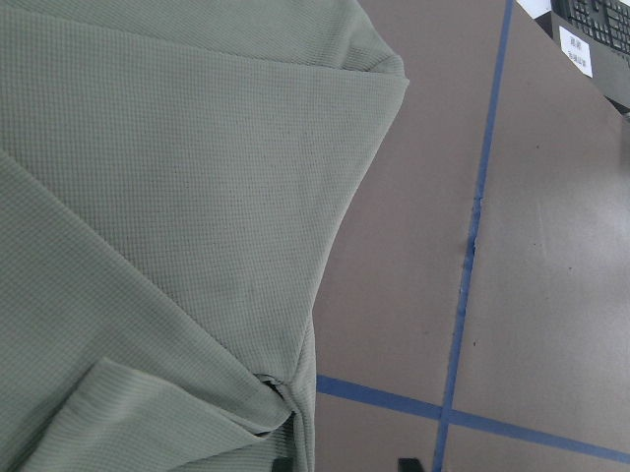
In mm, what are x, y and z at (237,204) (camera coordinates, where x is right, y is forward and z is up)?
(-43, 250, 19)

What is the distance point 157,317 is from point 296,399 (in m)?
0.08

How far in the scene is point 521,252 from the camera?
41.4 centimetres

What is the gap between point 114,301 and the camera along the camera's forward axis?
0.21 meters

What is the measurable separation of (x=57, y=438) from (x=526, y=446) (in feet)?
1.18

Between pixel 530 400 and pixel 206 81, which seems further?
pixel 530 400

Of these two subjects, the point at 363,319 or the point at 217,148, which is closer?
the point at 217,148

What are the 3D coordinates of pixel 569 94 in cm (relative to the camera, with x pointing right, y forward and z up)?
(28.1, 50.6, 15.9)

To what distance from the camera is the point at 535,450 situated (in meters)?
0.39

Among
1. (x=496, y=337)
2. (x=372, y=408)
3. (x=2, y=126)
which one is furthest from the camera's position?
(x=496, y=337)

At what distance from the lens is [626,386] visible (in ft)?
1.66

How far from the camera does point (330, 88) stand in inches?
11.47

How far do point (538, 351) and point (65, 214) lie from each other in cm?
39.3

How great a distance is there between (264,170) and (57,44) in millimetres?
115

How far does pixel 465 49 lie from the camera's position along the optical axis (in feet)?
1.31

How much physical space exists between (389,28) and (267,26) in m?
0.11

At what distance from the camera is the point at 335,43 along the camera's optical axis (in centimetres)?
30.9

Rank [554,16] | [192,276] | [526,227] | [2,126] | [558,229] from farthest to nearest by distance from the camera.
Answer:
[554,16]
[558,229]
[526,227]
[192,276]
[2,126]

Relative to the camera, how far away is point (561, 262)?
0.45m

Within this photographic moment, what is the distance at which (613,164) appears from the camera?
1.815 ft

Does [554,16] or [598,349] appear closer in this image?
[598,349]

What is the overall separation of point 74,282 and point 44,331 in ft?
0.08

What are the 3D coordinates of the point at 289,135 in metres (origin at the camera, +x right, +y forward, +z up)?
(-0.015, 0.274, 0.062)
